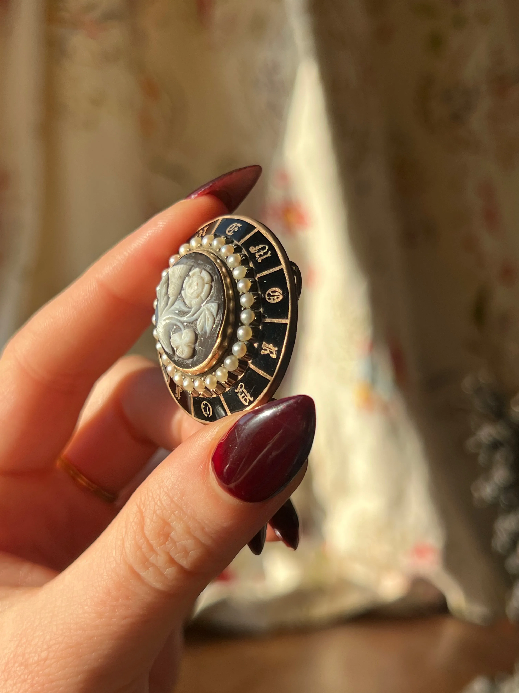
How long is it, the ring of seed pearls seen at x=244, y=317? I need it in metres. 0.024 metres, roughly.
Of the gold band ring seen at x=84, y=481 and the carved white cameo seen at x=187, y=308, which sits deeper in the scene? The farther one is the gold band ring.
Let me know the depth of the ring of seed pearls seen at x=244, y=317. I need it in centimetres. Roughly 11.7 centimetres.
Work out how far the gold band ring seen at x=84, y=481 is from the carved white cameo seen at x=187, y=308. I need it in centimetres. About 6.4 centimetres.
